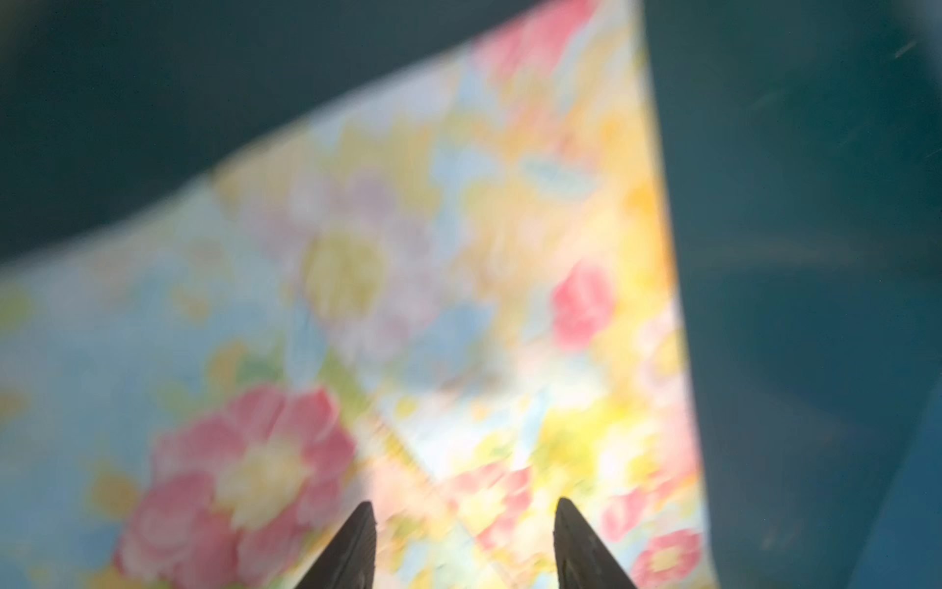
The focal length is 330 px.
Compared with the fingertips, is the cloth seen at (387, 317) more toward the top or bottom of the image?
The cloth seen at (387, 317) is nearer the top of the image than the fingertips.
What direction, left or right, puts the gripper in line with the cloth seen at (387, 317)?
Left.
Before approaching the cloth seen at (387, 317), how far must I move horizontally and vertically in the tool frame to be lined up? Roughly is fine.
Shift 3 cm left and 4 cm up.
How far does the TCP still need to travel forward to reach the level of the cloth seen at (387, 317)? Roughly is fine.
Around 3 cm forward.
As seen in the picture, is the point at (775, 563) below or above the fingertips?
In the picture, the point at (775, 563) is below the fingertips.
